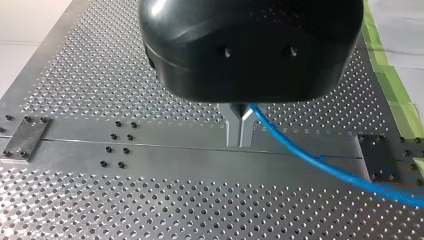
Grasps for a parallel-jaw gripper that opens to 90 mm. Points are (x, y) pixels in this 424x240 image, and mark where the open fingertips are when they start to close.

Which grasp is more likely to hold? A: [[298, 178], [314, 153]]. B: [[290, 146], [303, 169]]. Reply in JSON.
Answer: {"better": "A", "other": "finger_hits_object"}

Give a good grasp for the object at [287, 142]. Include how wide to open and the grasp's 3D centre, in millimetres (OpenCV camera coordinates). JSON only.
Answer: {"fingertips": [[284, 166], [305, 145]], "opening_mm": 61, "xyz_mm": [138, 46, 525]}

